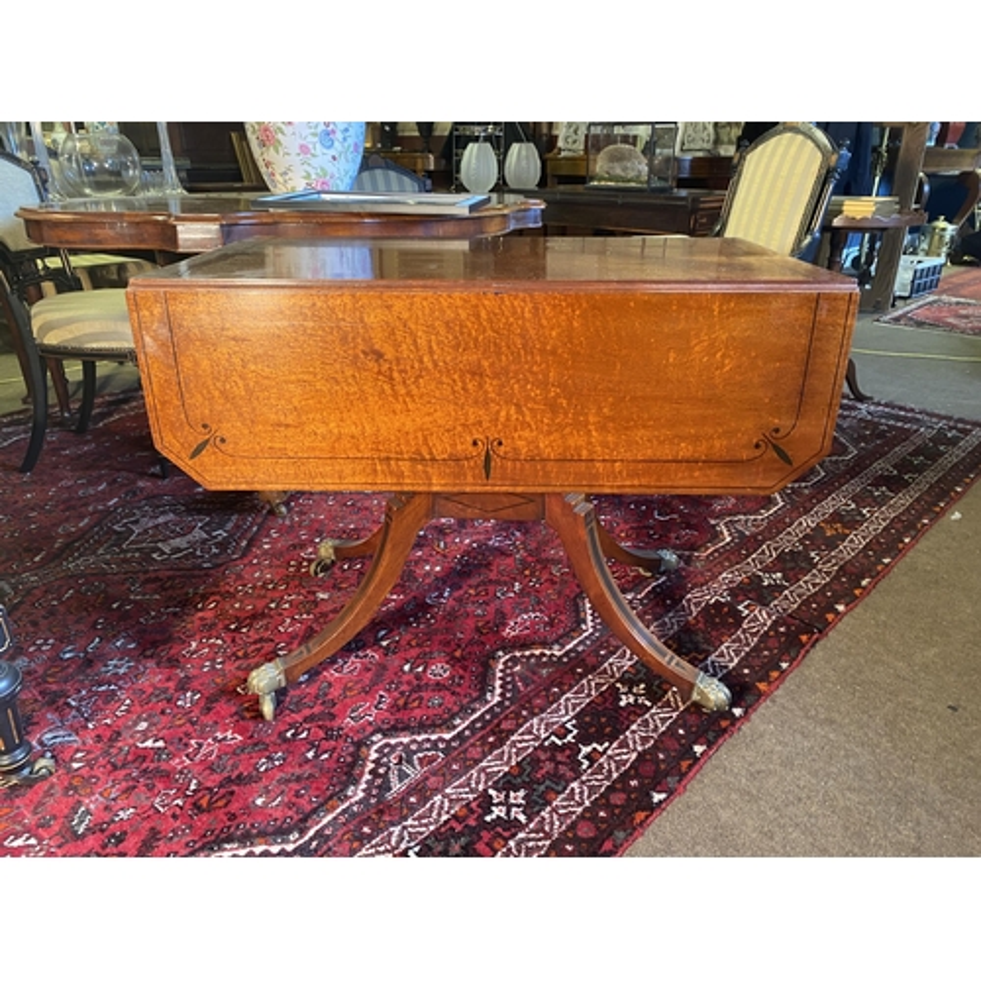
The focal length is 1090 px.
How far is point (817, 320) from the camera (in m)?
1.505
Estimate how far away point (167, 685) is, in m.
1.919
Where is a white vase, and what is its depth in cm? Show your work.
Position in the image: (307, 154)
Opposite edges: (252, 152), (361, 155)
Size in pixels = sqrt((361 - 252)^2 + (155 - 152)^2) = 109 px
Actual size ≈ 25.0 cm
Depth = focal length * actual size / size in pixels = 1090 * 25.0 / 109 = 250.0 cm
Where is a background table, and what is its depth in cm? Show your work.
Position in the image: (246, 220)
Opposite edges: (26, 224), (540, 220)
Size in pixels = sqrt((540 - 26)^2 + (224 - 220)^2) = 514 px
Actual size ≈ 99.7 cm
Depth = focal length * actual size / size in pixels = 1090 * 99.7 / 514 = 211.4 cm
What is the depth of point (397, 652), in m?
2.010
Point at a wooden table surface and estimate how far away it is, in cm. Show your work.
Position in the image: (493, 389)
Opposite edges: (146, 389), (840, 389)
Size in pixels = 840 - 146 = 694 px
Actual size ≈ 99.3 cm
Depth = focal length * actual size / size in pixels = 1090 * 99.3 / 694 = 156.0 cm
